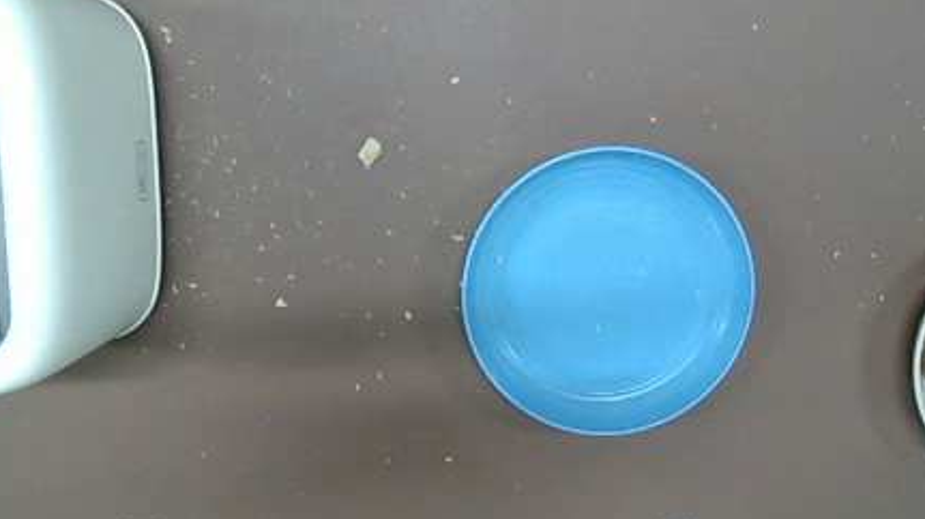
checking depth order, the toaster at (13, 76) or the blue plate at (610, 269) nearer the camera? Pretty sure it's the toaster.
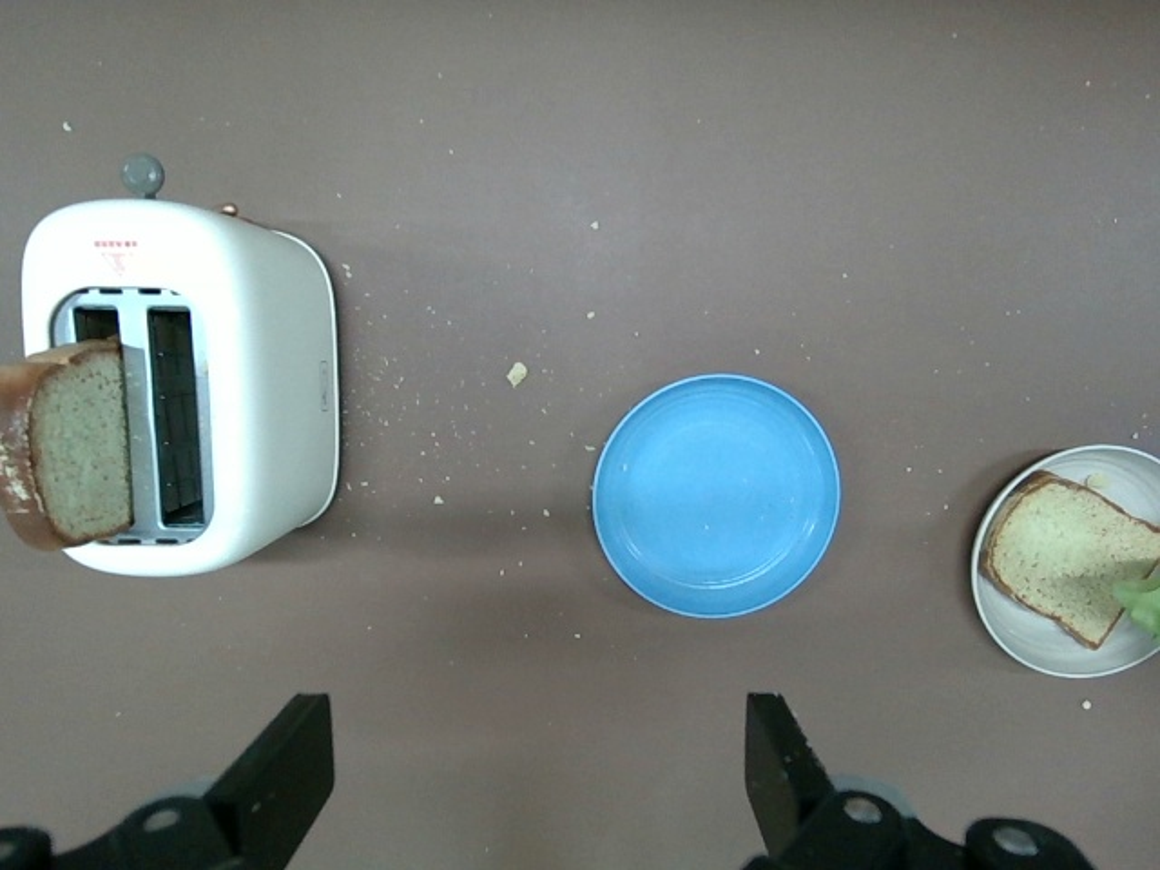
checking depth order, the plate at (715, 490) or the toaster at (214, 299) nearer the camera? Pretty sure it's the toaster.
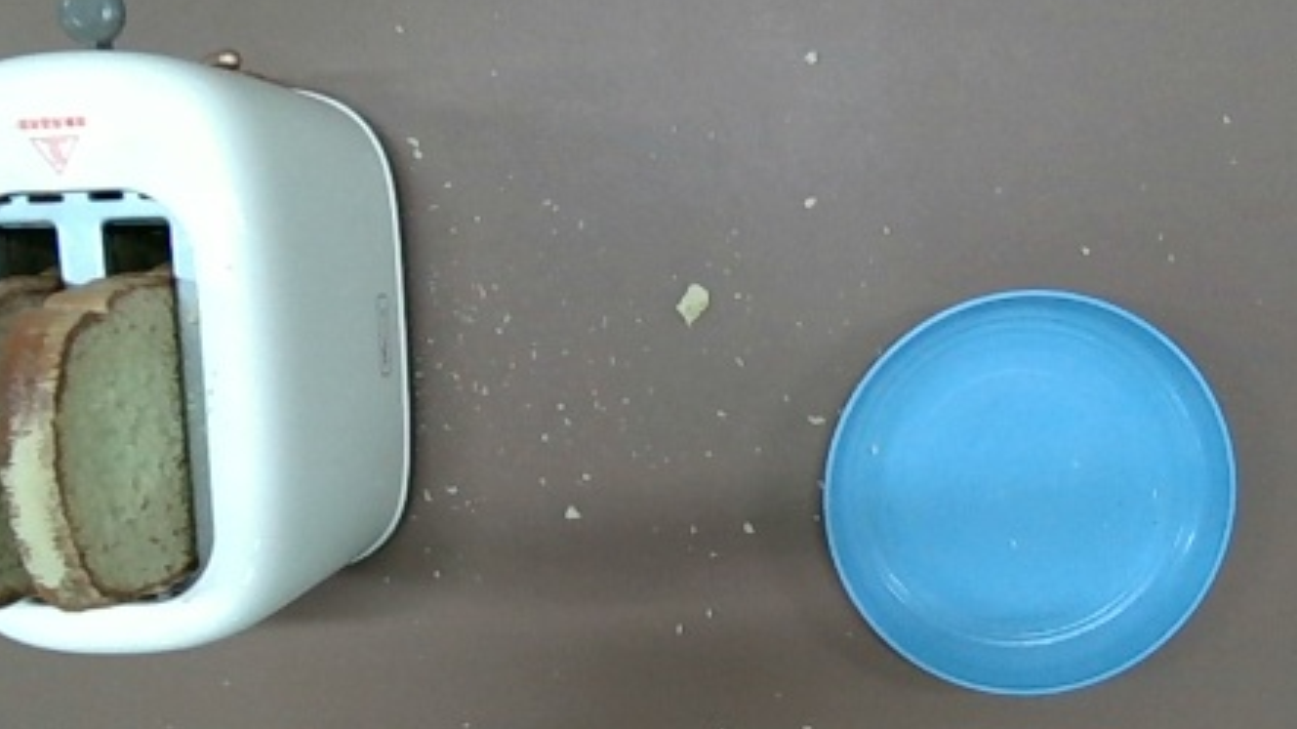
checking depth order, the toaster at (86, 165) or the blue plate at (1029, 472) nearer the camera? Pretty sure it's the toaster.
